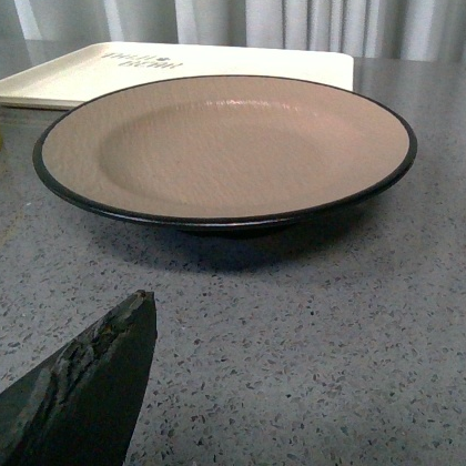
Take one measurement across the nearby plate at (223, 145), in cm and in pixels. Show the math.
Physical span ≈ 20.4 cm
Edges: (33, 155), (415, 155)
Span in the image = 415 - 33 = 382 px
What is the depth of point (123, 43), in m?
0.700
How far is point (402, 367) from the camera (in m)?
0.178
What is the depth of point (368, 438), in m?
0.153
